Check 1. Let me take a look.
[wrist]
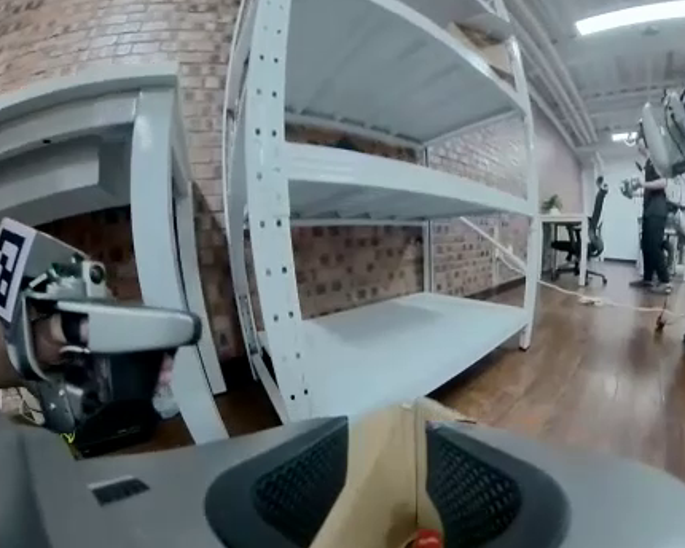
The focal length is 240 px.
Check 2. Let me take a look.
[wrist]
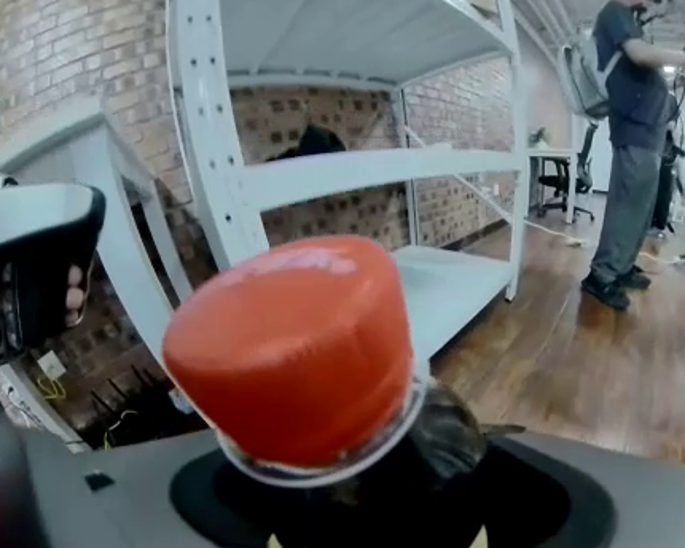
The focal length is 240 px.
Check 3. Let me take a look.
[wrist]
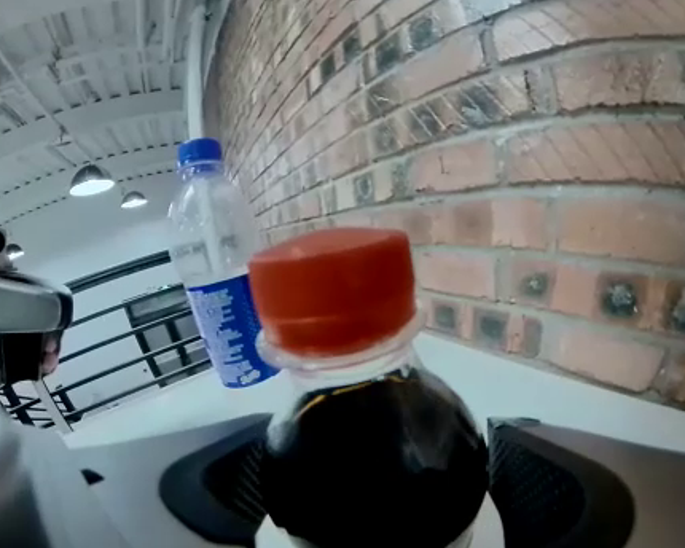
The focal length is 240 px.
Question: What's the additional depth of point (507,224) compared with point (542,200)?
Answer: 34 mm

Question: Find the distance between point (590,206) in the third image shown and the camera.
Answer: 134 mm

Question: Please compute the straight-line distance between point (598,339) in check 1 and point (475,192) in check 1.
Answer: 1052 mm

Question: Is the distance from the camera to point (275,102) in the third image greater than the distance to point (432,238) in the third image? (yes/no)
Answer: yes

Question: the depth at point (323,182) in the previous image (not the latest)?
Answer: 329 mm

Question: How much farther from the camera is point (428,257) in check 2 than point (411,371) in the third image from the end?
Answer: 577 mm

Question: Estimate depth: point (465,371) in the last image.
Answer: 229 mm

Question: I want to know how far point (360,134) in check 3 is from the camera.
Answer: 352 mm

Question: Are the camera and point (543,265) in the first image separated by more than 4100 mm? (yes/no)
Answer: no

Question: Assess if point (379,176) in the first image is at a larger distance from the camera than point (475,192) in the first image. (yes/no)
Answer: no

